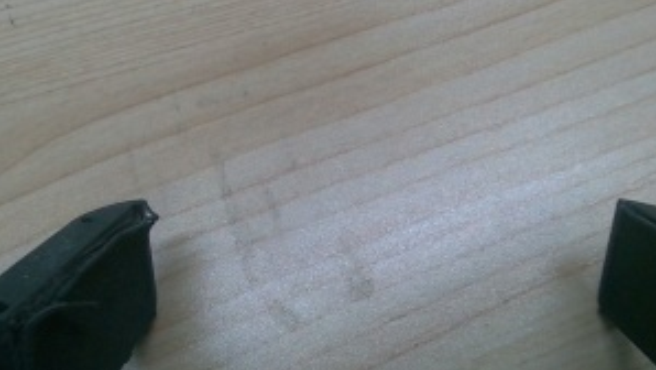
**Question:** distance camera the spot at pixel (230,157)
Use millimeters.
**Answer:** about 114mm

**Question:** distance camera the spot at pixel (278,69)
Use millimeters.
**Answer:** about 124mm

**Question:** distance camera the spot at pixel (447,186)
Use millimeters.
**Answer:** about 112mm

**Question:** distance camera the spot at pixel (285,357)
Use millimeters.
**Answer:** about 97mm

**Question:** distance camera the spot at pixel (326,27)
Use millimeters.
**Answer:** about 129mm

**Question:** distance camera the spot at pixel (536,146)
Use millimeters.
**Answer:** about 116mm

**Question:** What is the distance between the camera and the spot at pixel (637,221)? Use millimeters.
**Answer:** about 78mm

